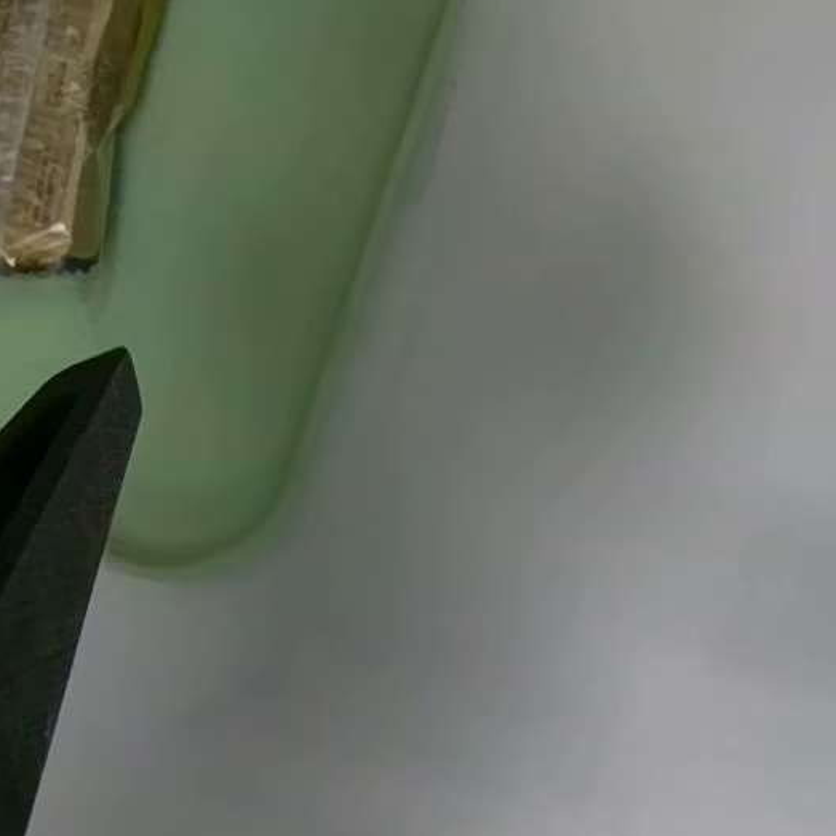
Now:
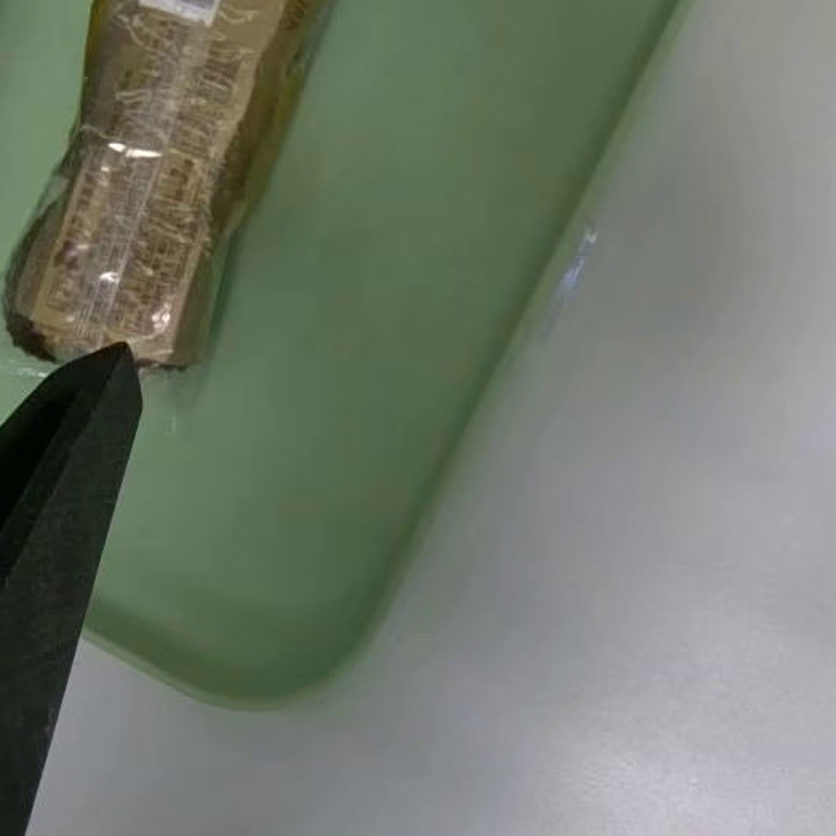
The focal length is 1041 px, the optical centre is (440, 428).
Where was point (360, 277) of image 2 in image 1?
[240, 166]
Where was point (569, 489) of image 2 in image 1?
[457, 331]
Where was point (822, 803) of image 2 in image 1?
[730, 584]
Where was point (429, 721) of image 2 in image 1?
[358, 566]
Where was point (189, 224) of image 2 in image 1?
[71, 122]
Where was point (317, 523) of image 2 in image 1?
[229, 397]
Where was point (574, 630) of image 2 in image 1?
[480, 460]
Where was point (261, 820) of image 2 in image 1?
[213, 686]
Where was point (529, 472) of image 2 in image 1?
[419, 320]
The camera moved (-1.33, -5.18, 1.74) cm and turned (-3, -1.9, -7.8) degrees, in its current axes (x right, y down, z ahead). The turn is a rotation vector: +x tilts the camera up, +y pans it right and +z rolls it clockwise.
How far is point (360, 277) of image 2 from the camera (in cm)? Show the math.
Match in image 1: (240, 166)
Lens distortion: small
Without the rotation = (240, 166) rotated by (3, 1.9, 7.8) degrees = (314, 86)
Shift in y = 86 − 277 = -191 px
Pixels from centre = 86 − 428 = -342 px
Depth = (focal length × move down − pixels from centre × move ahead) / shift = (1041 × (-5.18) − (-342) × 1.74) / (-191) = (-5392.38 − (-595.08)) / (-191) = -4797.3 / (-191) = 25.1 cm
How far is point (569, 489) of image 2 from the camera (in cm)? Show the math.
Match in image 1: (457, 331)
Lens distortion: small
Without the rotation = (457, 331) rotated by (3, 1.9, 7.8) degrees = (509, 281)
Shift in y = 281 − 489 = -208 px
Pixels from centre = 281 − 428 = -147 px
Depth = (focal length × move down − pixels from centre × move ahead) / shift = (1041 × (-5.18) − (-147) × 1.74) / (-208) = (-5392.38 − (-255.78)) / (-208) = -5136.6 / (-208) = 24.7 cm
